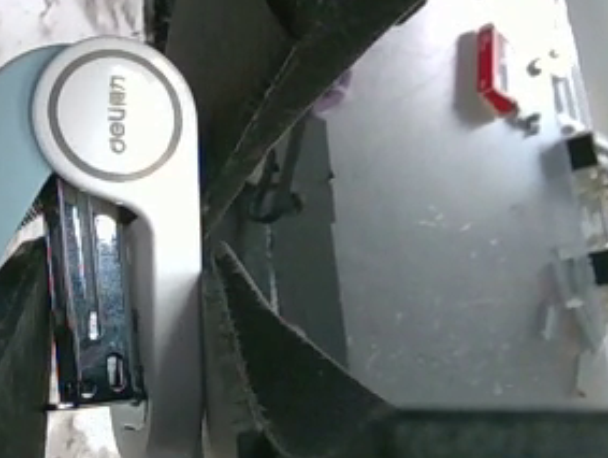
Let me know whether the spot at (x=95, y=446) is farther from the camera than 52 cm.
no
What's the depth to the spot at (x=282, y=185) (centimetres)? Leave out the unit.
45.9
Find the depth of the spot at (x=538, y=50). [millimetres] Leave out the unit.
840
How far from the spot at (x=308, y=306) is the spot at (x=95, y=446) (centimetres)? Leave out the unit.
16.1
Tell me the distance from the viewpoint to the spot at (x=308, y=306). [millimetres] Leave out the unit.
470
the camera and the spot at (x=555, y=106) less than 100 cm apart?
yes
